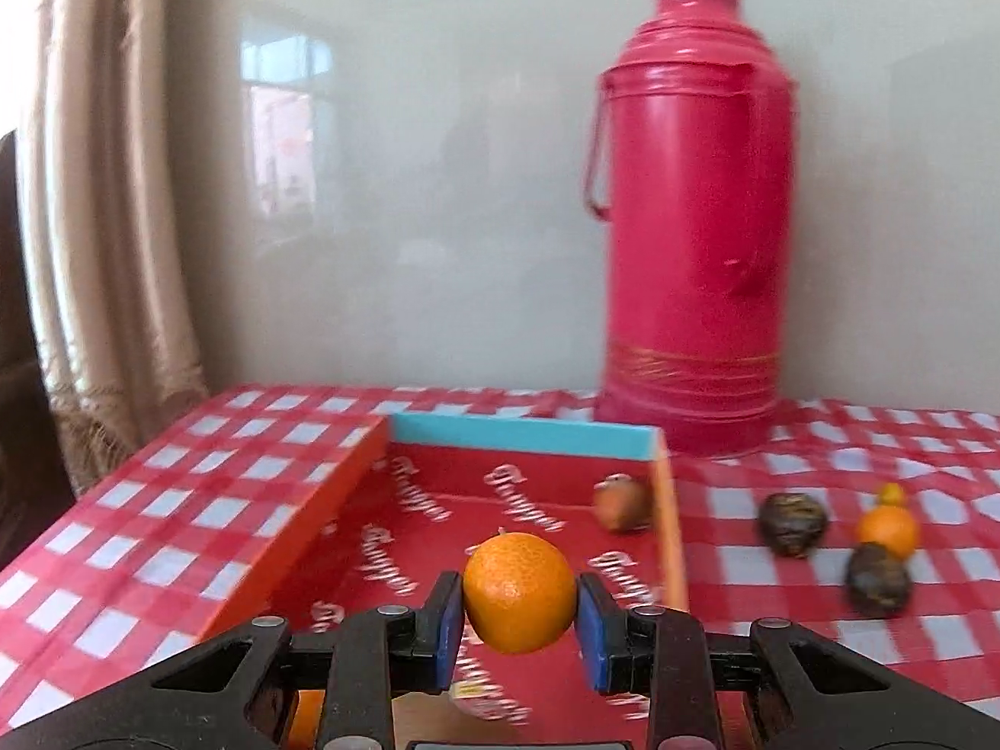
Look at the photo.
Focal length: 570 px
In image coordinates where x increases rightward, what sign, negative or positive, does the horizontal displacement from the orange near (x=518, y=584) to the small brownish fruit near (x=793, y=522) have? Positive
Reading this photo left to right like a line of text, which comes first, the orange near (x=518, y=584) or the small brownish fruit near (x=793, y=522)? The orange
If a point cloud filter discards everything nearer than a cutoff distance, which of the small brownish fruit near (x=793, y=522) or the orange near (x=518, y=584) could survive while the other is cut? The small brownish fruit
